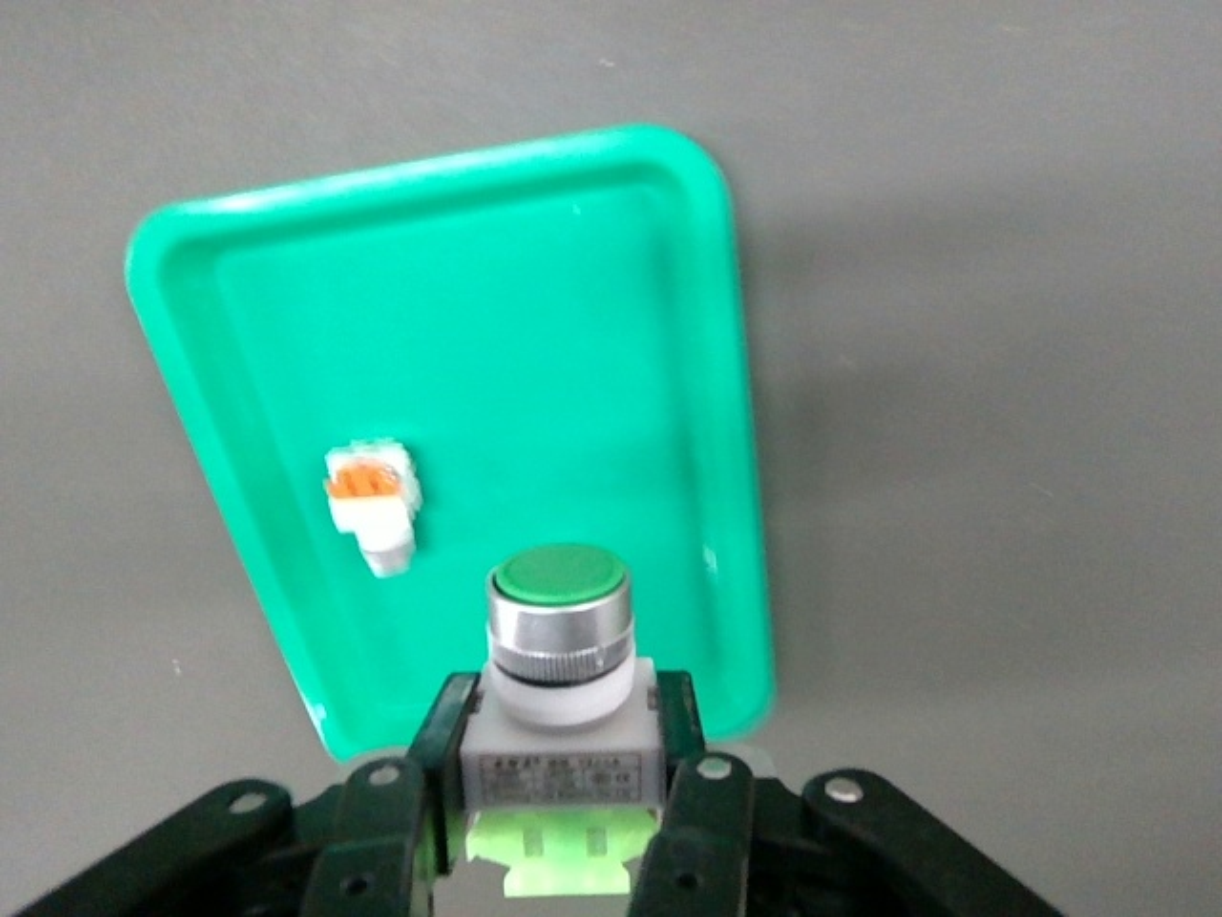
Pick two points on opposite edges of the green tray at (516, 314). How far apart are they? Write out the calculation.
Physical size ≈ 26.1 cm
Edges: (206, 477), (750, 424)
Size in pixels = sqrt((750 - 206)^2 + (477 - 424)^2) = 547 px
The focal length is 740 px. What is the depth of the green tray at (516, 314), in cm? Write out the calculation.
Distance = focal length * physical size / size in pixels = 740 * 26.1 / 547 = 35.3 cm
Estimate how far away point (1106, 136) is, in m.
0.319
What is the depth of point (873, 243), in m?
0.339
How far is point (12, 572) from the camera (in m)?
0.413
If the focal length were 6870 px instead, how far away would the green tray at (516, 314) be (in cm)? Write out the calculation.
Distance = focal length * physical size / size in pixels = 6870 * 26.1 / 547 = 327.8 cm
